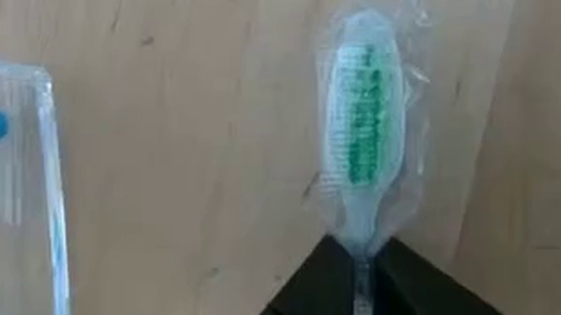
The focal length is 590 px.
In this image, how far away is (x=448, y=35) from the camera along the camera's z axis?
0.326ft

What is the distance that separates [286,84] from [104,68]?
3.7 cm

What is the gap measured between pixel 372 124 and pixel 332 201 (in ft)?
0.05

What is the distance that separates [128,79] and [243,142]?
2.6cm

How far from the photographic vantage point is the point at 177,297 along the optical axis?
0.12 metres

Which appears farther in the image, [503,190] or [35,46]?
[35,46]

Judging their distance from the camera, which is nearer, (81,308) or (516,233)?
(516,233)

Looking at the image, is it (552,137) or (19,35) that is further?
(19,35)

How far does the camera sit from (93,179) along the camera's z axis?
11.9 cm

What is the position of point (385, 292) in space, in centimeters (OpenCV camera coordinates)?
(1.6, 2.0, 8.8)

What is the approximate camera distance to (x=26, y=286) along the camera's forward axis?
124mm

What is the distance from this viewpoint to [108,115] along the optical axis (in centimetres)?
11.7

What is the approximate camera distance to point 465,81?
0.326 feet

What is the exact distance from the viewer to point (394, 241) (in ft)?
0.34

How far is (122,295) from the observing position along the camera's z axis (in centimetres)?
11.9

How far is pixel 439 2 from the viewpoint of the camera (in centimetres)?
9.9

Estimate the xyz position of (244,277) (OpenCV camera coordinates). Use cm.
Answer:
(-0.7, 2.3, 11.2)

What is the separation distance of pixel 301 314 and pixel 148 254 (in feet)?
0.17

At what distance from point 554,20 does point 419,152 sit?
0.03m

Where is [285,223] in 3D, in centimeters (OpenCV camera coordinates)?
(0.1, 1.2, 10.9)
